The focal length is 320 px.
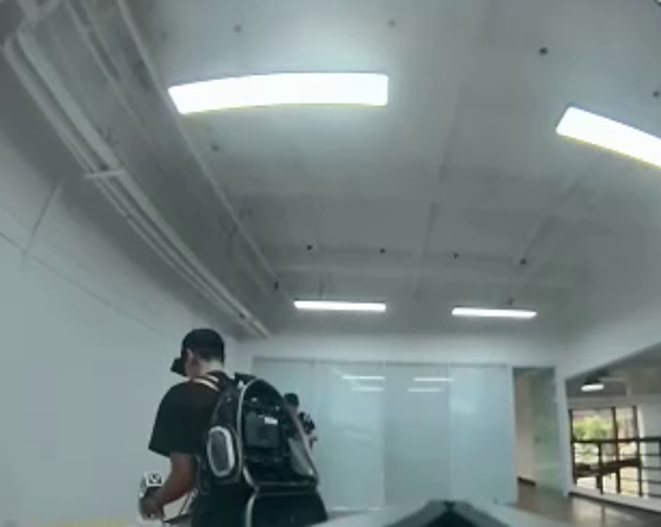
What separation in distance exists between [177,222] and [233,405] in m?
2.964

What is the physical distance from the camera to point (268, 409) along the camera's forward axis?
3.442 ft

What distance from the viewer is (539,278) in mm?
4250

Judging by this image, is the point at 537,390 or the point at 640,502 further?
the point at 537,390

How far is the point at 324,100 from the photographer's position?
167.2 cm

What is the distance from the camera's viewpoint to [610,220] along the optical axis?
300.0 centimetres

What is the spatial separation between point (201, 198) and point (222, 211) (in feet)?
0.943

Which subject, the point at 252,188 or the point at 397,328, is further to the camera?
the point at 397,328

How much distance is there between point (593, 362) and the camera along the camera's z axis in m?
3.530

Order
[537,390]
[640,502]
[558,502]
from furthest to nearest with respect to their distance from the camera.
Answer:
[537,390], [558,502], [640,502]

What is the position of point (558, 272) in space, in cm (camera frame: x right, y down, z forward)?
(336.2, -2.9, 414.5)

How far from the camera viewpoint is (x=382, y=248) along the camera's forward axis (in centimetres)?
438.8

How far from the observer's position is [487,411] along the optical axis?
13.422ft

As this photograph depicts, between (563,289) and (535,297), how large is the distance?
0.498 metres

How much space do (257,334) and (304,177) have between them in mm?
2687

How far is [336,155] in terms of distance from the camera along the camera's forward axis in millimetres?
3144

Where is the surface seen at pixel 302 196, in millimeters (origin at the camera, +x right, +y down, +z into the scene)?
(-306, -713, 3707)

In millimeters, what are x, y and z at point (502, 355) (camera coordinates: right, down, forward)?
(2689, 1405, 4505)

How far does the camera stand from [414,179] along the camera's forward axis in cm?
323.6

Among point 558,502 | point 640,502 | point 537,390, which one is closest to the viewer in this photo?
point 640,502

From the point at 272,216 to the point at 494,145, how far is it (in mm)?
2519

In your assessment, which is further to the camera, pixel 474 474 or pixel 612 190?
pixel 474 474

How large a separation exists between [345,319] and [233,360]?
1.789 m
